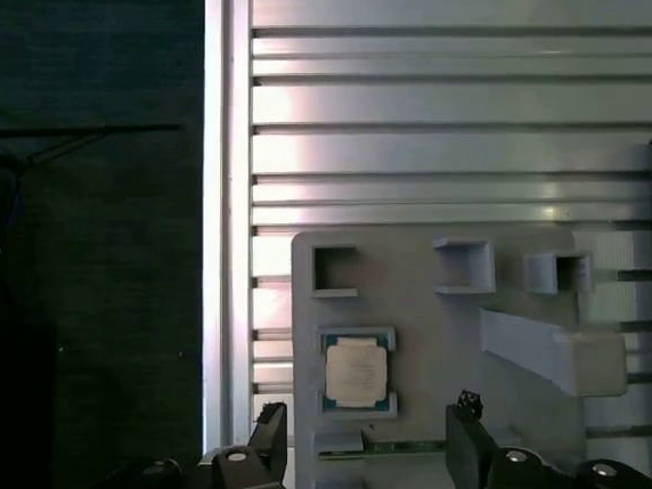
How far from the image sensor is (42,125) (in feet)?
4.06

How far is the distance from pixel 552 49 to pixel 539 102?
46 millimetres

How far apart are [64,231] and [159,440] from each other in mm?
599

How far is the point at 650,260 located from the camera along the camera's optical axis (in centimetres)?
34.5

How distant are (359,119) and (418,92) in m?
0.05

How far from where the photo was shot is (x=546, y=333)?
22.5 centimetres

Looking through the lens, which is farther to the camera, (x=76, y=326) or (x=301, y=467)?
(x=76, y=326)

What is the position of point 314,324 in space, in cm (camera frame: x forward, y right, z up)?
(34.1, -0.9, -6.0)

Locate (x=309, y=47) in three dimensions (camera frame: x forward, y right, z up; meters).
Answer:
(0.361, -0.013, 0.159)

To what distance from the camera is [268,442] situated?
0.412ft

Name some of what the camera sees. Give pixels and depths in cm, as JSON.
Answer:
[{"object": "cpu", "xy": [356, 374], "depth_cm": 32.2}, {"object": "slatted table", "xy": [433, 97], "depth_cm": 35.6}]

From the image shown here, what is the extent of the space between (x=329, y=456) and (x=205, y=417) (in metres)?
0.10

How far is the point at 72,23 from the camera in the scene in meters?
1.25

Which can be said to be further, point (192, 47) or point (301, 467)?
point (192, 47)

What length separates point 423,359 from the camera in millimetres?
338

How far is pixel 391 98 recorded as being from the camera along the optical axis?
35.7 centimetres

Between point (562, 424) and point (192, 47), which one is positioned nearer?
point (562, 424)

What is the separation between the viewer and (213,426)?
343 mm
